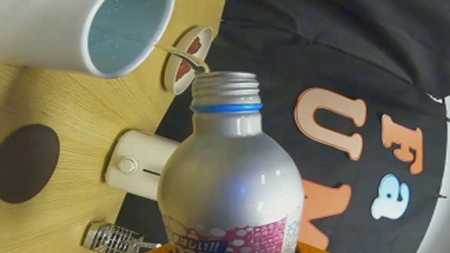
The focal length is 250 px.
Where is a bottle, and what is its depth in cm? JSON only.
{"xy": [230, 194], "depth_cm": 9.2}
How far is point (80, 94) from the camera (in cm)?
24.5
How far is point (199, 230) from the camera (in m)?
0.096
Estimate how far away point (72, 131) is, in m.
0.261
